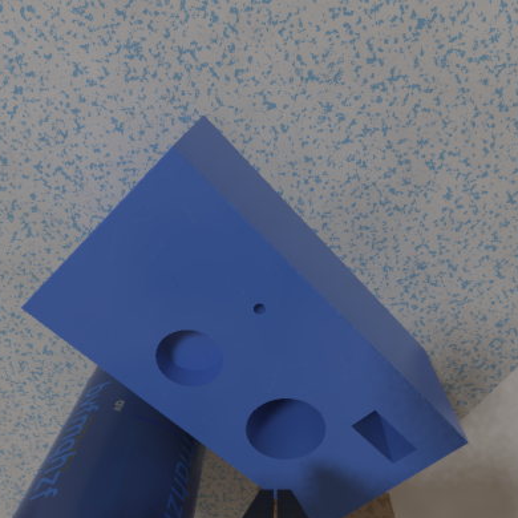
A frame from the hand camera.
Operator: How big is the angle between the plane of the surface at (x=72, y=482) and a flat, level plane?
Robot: 90 degrees
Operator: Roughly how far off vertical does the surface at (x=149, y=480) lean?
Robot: 0 degrees
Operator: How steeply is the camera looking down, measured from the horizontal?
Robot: 67 degrees
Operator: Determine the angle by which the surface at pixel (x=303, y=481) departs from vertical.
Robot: 90 degrees
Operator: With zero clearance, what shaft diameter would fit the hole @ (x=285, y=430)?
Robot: 3cm
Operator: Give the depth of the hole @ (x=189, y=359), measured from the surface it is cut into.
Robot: 1cm
